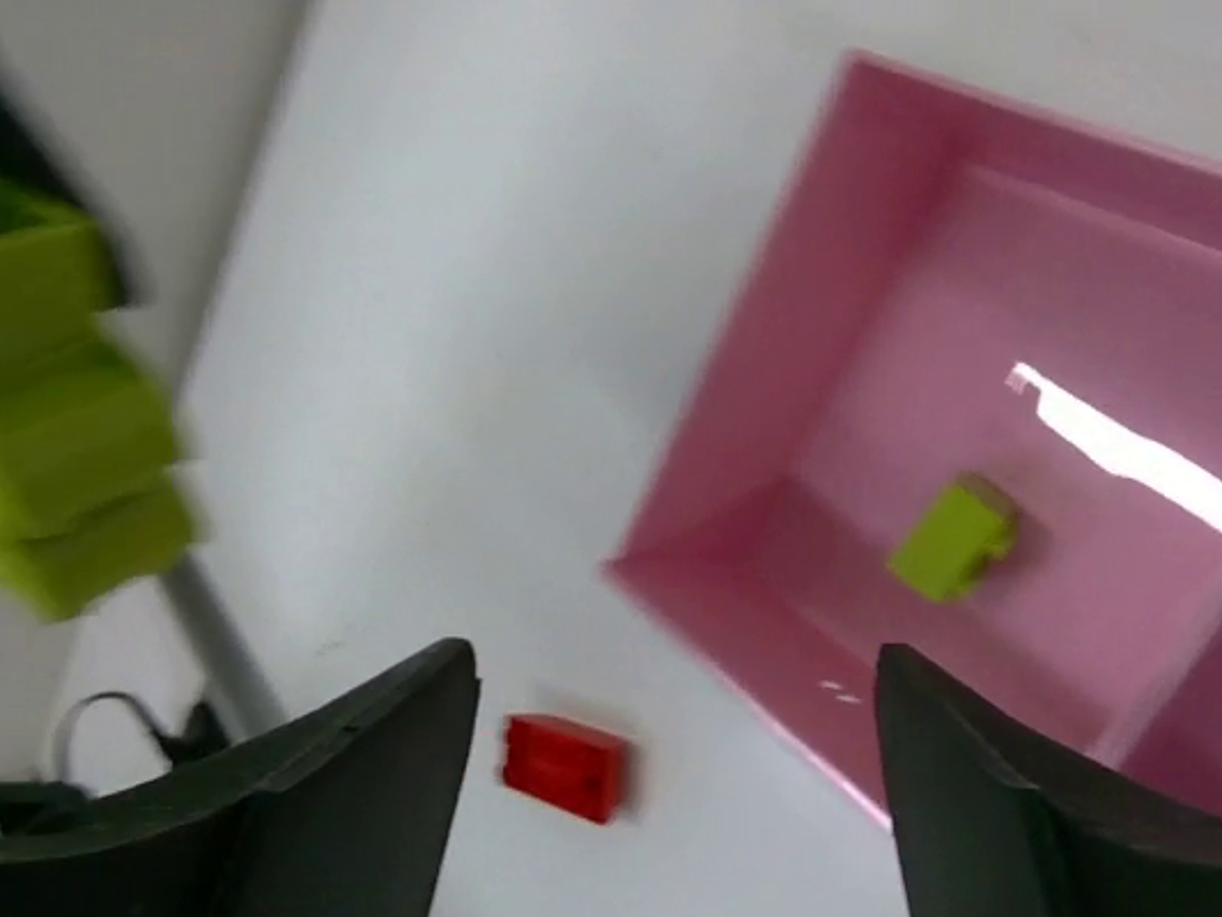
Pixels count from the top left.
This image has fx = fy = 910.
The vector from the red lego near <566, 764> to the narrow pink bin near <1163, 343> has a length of 27 centimetres.
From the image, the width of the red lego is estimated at 3 centimetres.
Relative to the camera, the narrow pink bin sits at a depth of 25 centimetres.
